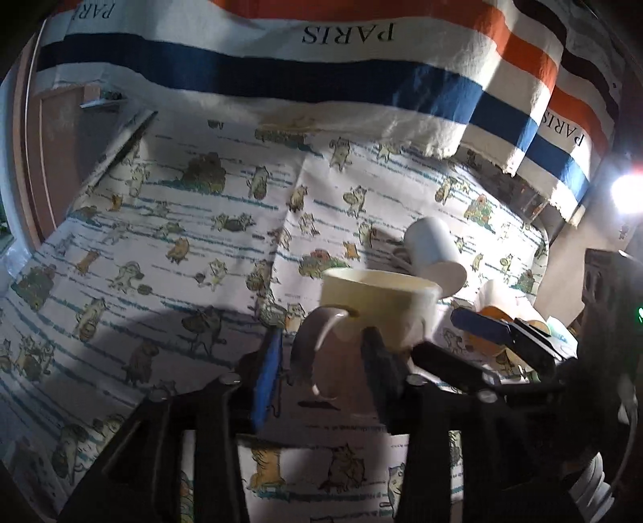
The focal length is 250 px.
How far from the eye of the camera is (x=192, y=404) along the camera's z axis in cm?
7.1

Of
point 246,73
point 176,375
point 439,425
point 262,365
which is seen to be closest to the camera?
point 439,425

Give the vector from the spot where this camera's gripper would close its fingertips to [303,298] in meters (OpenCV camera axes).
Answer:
(-0.018, -0.003, 0.128)

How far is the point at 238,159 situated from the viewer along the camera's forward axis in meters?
0.331

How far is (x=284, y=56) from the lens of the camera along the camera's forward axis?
0.223 metres

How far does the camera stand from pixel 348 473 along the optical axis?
136 mm

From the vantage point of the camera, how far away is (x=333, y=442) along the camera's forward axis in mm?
154

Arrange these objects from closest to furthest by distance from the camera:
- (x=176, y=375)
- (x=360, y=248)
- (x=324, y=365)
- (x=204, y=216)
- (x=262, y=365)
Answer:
1. (x=262, y=365)
2. (x=324, y=365)
3. (x=176, y=375)
4. (x=204, y=216)
5. (x=360, y=248)

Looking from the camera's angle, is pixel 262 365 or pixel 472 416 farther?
pixel 262 365

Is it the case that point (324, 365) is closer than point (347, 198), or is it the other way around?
point (324, 365)

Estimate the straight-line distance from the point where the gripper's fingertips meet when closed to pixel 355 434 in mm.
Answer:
106

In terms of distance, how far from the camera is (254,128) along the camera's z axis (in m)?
0.312

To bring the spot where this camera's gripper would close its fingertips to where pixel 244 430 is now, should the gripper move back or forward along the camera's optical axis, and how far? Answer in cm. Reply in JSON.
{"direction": "back", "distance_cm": 6.3}

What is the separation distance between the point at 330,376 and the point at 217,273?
0.178 metres

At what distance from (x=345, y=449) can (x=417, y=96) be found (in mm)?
342

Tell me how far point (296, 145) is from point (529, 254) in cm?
60.0

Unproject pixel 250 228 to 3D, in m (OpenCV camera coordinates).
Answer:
(-0.096, -0.055, 0.325)

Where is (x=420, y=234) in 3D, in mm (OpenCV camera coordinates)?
(148, -51, 344)

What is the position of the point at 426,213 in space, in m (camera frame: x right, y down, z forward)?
(0.188, -0.098, 0.402)

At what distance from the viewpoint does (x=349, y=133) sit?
0.251 meters

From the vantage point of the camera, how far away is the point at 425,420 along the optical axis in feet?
0.189

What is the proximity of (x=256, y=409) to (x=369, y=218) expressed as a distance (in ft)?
1.207

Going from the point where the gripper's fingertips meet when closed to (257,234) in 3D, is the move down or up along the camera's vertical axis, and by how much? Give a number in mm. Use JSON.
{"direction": "up", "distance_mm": 80}

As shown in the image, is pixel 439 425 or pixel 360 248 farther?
pixel 360 248

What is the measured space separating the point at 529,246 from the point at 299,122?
59.1 cm

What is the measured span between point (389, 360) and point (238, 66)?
338 millimetres

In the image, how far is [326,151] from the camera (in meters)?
0.344
